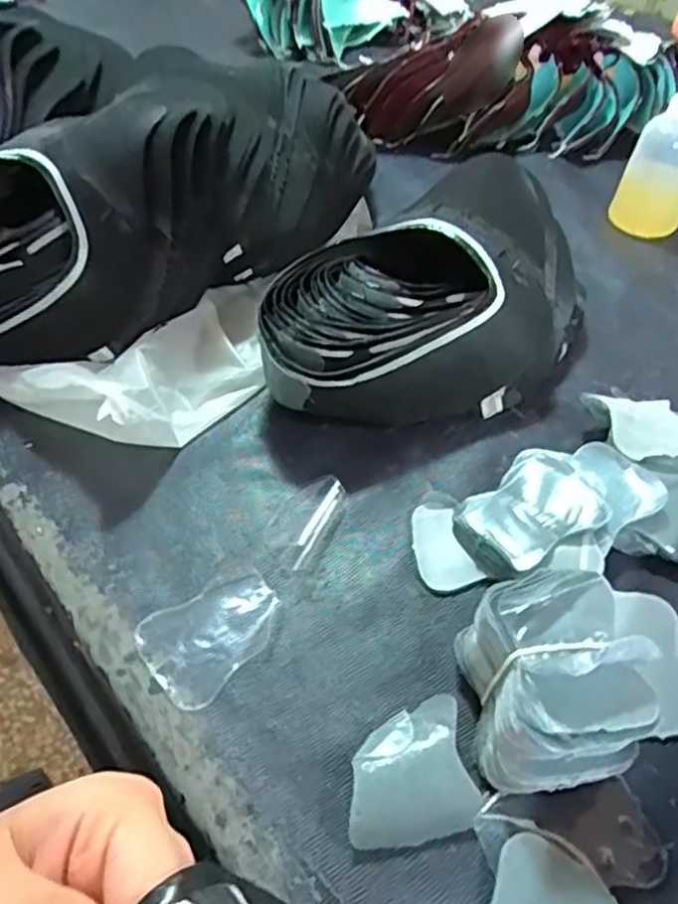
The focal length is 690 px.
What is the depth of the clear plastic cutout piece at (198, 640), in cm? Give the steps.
Edges: (154, 680), (269, 587)
Real size ~ 7.9 cm
Size in the image = sqrt((269 - 154)**2 + (680 - 587)**2) = 148 px
Depth = focal length * real size / size in the image = 690 * 7.9 / 148 = 36.8 cm
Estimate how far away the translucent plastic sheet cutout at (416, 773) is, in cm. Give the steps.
Edges: (431, 697), (430, 842)
Real size ~ 6.7 cm
Size in the image = sqrt((431 - 430)**2 + (842 - 697)**2) = 145 px
Depth = focal length * real size / size in the image = 690 * 6.7 / 145 = 31.9 cm
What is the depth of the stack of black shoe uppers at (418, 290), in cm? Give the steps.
Edges: (259, 306), (581, 306)
Real size ~ 22.6 cm
Size in the image = 581 - 259 = 322 px
Depth = focal length * real size / size in the image = 690 * 22.6 / 322 = 48.4 cm
